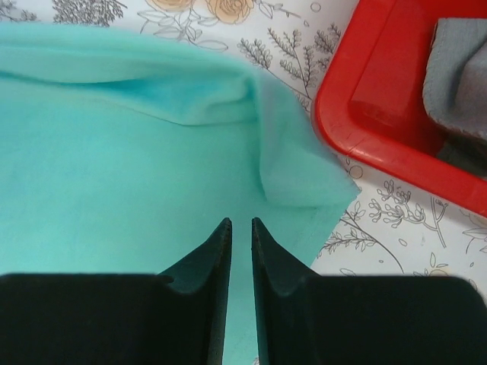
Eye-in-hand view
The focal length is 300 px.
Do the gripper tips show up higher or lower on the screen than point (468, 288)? higher
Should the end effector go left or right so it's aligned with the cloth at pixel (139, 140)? left
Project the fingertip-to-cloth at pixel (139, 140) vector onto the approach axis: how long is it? 75 mm
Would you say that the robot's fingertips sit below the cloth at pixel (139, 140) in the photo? yes
